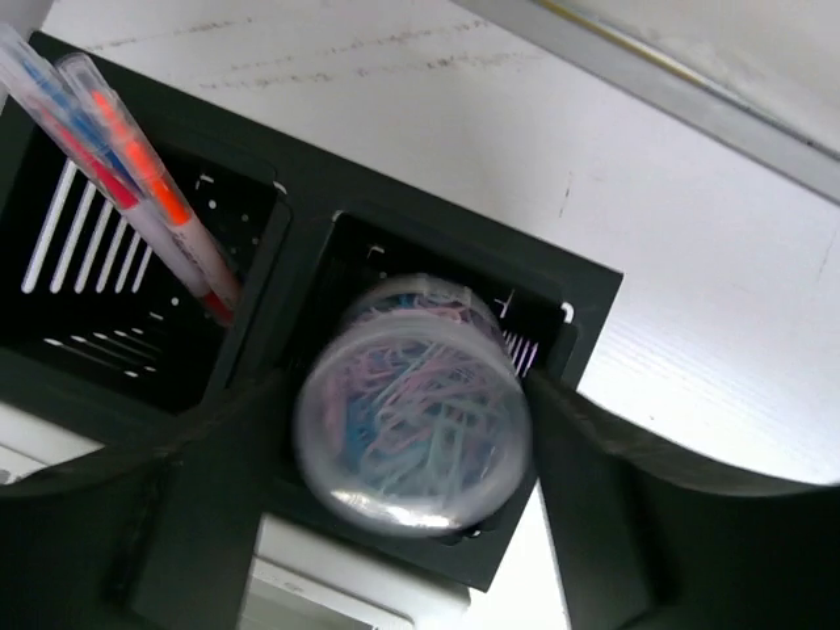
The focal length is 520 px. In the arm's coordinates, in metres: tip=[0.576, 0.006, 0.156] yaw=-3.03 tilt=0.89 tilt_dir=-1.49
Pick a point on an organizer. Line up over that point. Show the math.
Organizer: at (109, 351)
Going straight down, the gripper lands at: (403, 378)
Error right in the image ≈ -0.107 m
Error up in the image ≈ 0.007 m
Image right, in the arm's axes = (cos(yaw), sin(yaw)) = (cos(-3.03), sin(-3.03)) = (-0.994, -0.111)
Image up, in the arm's axes = (-sin(yaw), cos(yaw)) = (0.111, -0.994)
Move = error right × image right + error up × image up = -0.107 × (-0.994, -0.111) + 0.007 × (0.111, -0.994) = (0.107, 0.005) m
Goal = tip + move = (0.576, 0.006) + (0.107, 0.005) = (0.683, 0.011) m
Length of the move = √(0.107² + 0.005²) = 0.107 m
Lined up to begin with (within 0.02 m)? 0.107 ≥ 0.02, so no
